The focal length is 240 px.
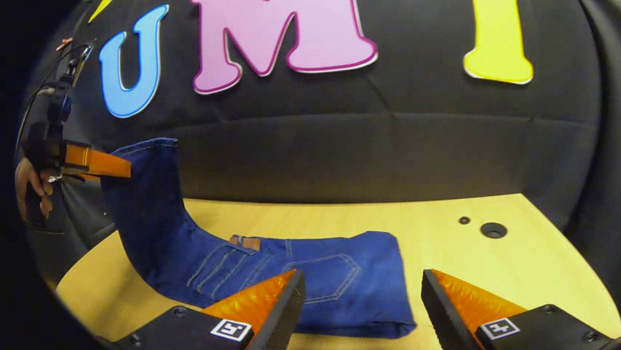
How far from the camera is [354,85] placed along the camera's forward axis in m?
0.372

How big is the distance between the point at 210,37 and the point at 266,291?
0.508 m

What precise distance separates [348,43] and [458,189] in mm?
411

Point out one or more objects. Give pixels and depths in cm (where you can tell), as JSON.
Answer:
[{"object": "wooden table", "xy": [530, 268], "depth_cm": 21.1}, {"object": "cuffs", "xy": [140, 155]}]

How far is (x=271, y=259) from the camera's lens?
38.4cm

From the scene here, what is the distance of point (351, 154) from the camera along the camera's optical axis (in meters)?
0.453

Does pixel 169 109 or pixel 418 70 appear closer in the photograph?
pixel 418 70

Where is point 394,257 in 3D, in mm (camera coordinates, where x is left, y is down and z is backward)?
(-123, 144, -316)

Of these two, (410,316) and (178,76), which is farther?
(178,76)

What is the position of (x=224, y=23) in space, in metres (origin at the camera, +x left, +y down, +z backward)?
(0.195, -0.337, -0.356)

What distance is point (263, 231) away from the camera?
0.502 metres

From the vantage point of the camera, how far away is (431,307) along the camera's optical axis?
102 millimetres

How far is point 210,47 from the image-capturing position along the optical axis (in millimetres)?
387

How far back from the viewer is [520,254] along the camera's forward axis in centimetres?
24.8

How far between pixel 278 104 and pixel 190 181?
15.30 inches

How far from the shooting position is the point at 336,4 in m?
0.299

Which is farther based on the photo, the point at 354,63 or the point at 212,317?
the point at 354,63

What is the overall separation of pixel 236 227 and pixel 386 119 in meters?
0.429
